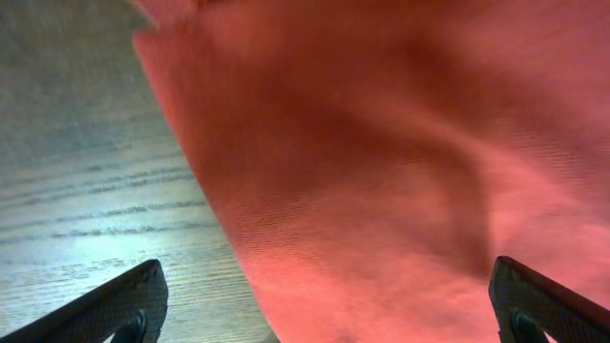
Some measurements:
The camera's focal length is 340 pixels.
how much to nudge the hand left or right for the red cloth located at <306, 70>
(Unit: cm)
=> left: 0.5 cm
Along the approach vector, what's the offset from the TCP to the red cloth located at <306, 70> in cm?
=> 1.7 cm
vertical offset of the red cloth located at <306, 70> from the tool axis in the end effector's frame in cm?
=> up: 5.4 cm
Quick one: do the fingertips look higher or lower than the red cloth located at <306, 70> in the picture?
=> lower
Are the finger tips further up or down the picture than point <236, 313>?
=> up
